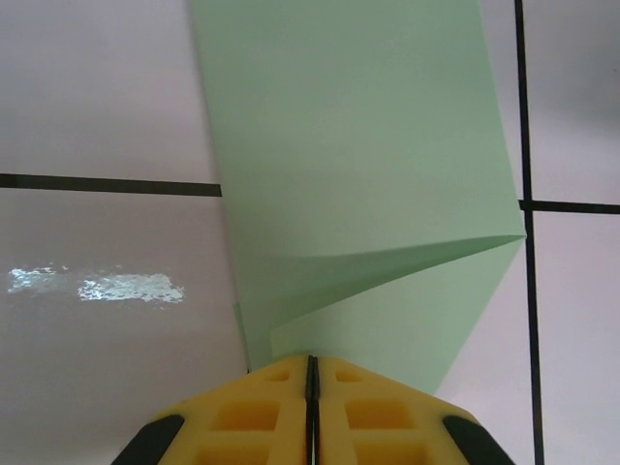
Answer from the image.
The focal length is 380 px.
### What's the camera's distance to pixel (225, 49)?
around 12.3 cm

### How far does the camera sit from pixel (170, 387)?
around 11.1 cm

### From this vantage point, how far off is pixel (272, 284)?
around 12.0 cm

### the depth at pixel (44, 220)?
around 10.8 cm

### So which is further, pixel (557, 164) or pixel (152, 149)?
pixel (557, 164)

